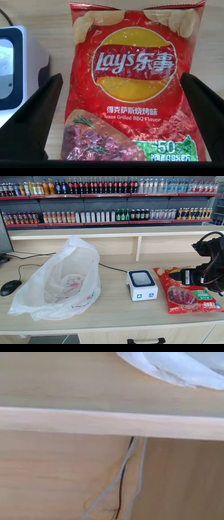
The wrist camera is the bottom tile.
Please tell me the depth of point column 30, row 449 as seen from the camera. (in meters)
0.739 m.

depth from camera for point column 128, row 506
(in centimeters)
81.8 cm.

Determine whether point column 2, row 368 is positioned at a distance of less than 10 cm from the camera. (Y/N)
N.

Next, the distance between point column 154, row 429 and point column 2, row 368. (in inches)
4.7 in.

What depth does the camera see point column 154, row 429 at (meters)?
0.242 m.

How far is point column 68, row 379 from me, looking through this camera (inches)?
10.3 in.

